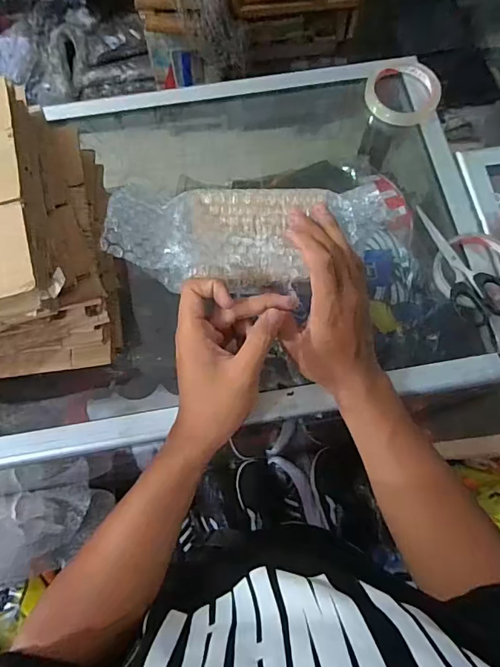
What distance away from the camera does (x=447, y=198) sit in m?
0.542

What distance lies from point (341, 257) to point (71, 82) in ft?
5.573

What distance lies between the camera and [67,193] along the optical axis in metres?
0.451

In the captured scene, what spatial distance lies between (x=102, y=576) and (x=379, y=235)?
485 mm

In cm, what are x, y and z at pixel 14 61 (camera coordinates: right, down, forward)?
(-82.3, -95.0, 159.8)

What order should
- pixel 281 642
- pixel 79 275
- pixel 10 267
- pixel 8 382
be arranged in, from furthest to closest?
pixel 8 382
pixel 79 275
pixel 10 267
pixel 281 642

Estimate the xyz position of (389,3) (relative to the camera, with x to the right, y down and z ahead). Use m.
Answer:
(0.458, -1.087, 1.507)

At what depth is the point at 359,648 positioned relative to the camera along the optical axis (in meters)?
0.283

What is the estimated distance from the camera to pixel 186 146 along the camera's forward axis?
7.162ft

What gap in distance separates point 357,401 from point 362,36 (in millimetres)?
1629

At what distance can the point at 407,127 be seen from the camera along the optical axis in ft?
1.917

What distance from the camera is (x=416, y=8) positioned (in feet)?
5.003

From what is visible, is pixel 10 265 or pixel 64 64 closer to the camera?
pixel 10 265

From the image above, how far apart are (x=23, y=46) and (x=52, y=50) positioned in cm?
9.5

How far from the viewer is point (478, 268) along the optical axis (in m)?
0.515

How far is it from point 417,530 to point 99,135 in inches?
87.48

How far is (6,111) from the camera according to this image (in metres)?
0.389

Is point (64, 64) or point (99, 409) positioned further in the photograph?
point (64, 64)

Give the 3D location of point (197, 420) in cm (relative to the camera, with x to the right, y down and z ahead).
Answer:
(-4.3, 7.1, 37.5)

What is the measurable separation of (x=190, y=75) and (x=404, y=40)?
2.475 ft

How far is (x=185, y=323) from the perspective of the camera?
0.374m

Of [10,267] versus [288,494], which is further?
[288,494]

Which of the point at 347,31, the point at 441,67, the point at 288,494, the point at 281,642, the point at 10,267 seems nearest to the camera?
the point at 281,642
